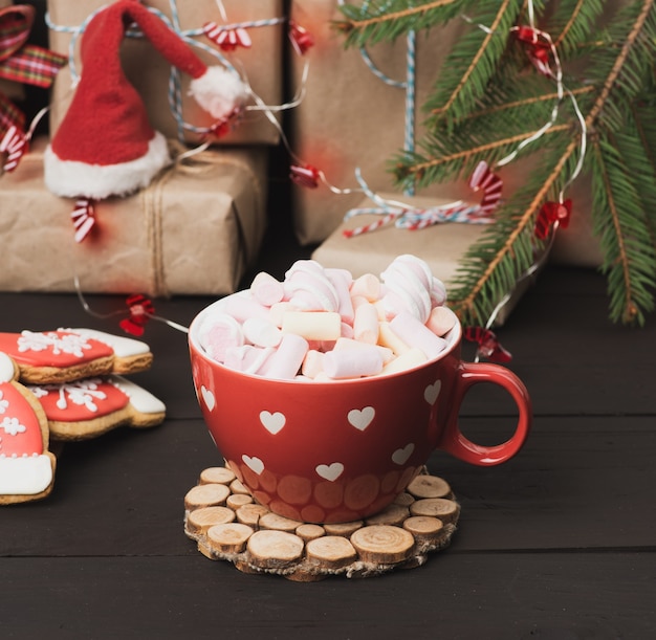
> How far from the wrapped gift box at 407,241 is point 655,247?
A) 26.5 centimeters
B) 14.5 centimeters
B
> How far from the red ceramic mug at 346,428 is the gingerbread cookie at 96,406?
A) 46.2 centimeters
B) 15.7 centimeters
C) 27.0 centimeters
D) 9.2 centimeters
B
> How far from the wooden slice coaster at 319,543 is the pile of marshmallows at 331,322?
A) 15.4 centimeters
B) 9.2 centimeters
B
> How far from point 102,179 is point 282,106?
A) 25.1 centimeters
B) 13.2 centimeters
C) 6.9 centimeters
D) 47.9 centimeters
B
> What's the distance to the pile of marshmallows from the camera position?
A) 30.0 centimeters
B) 249.4 centimeters
C) 123.1 centimeters
D) 60.8 centimeters
D
> Tell me how much more distant the wrapped gift box at 407,241 is than the red ceramic mug at 346,428.
A) 2.9 centimeters
B) 28.3 centimeters
C) 6.1 centimeters
D) 13.2 centimeters
B
